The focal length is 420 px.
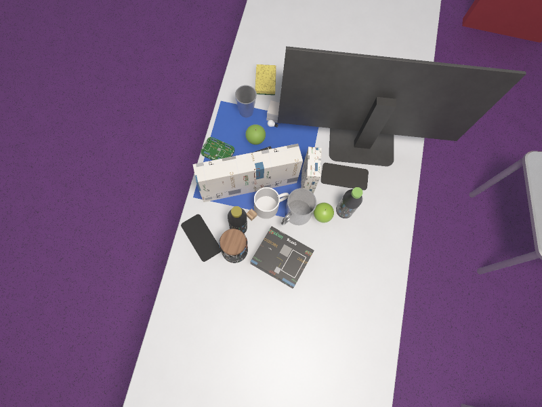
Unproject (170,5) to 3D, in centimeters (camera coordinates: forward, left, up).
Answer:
(234.9, 56.9, 112.0)

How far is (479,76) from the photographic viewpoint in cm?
103.5

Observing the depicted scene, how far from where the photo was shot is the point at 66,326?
180.2 centimetres

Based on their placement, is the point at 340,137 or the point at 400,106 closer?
the point at 400,106

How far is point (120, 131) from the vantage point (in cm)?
209.6

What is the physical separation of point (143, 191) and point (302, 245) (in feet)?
3.435

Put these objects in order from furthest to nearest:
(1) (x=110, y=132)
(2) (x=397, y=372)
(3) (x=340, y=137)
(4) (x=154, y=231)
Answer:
(1) (x=110, y=132) → (4) (x=154, y=231) → (2) (x=397, y=372) → (3) (x=340, y=137)

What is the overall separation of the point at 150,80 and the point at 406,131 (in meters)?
1.439

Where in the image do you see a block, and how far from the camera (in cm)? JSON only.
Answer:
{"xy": [273, 111], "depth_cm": 138.6}

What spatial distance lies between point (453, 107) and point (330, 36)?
0.593 m

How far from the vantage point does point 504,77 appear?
3.374ft

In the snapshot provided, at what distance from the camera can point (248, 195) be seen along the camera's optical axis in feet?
4.413

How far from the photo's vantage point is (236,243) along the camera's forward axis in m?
1.167

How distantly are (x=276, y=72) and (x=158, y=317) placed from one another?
915 millimetres

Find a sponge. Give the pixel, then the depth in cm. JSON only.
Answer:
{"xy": [265, 79], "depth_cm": 145.3}

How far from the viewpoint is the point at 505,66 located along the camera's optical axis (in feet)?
7.605

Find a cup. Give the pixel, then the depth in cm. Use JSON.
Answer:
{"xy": [246, 97], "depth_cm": 140.2}

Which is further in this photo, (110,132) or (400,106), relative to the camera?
(110,132)

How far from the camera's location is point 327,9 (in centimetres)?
158.9

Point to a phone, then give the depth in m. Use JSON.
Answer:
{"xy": [200, 237], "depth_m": 1.287}

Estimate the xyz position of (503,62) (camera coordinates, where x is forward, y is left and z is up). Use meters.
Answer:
(2.326, -1.302, 0.790)
